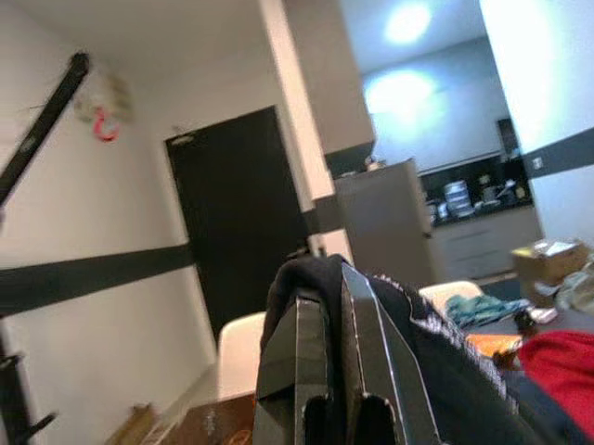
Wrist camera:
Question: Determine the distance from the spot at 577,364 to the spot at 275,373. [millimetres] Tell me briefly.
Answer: Best guess: 604 millimeters.

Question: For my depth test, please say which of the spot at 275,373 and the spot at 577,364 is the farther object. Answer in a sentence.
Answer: It's the spot at 577,364.

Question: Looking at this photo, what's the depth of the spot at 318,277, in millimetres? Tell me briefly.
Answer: Close to 98 millimeters.

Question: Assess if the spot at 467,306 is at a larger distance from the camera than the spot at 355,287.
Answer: yes

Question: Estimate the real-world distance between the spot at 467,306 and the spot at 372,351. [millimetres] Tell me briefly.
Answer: approx 1288 millimeters

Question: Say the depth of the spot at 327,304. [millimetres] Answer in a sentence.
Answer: The depth is 90 millimeters.

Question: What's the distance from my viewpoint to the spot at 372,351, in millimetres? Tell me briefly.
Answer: About 71 millimeters.

